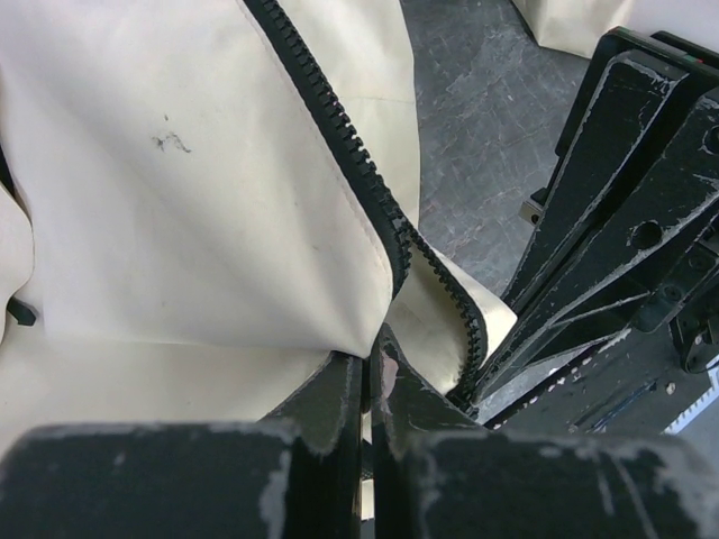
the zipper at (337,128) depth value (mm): 115
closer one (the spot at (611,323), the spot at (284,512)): spot at (284,512)
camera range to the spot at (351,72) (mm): 310
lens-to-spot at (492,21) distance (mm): 377
